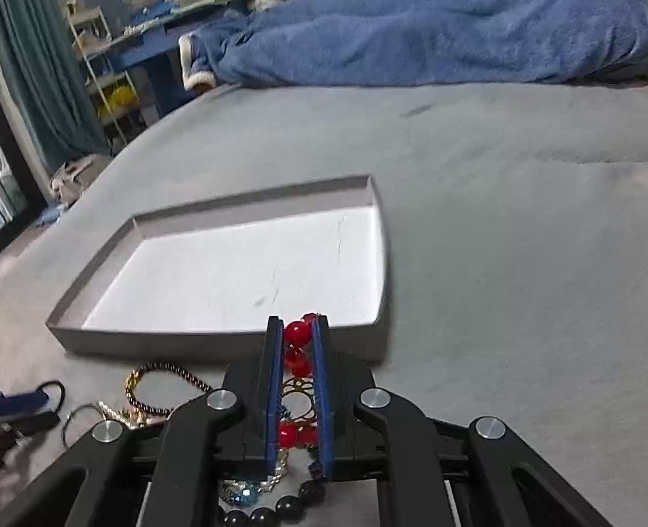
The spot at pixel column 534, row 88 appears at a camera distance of 631 millimetres.
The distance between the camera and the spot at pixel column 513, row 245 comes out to 287 millimetres.
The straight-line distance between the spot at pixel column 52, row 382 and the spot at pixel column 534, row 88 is 933 millimetres.
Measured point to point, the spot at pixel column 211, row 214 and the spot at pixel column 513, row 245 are 310 millimetres apart.
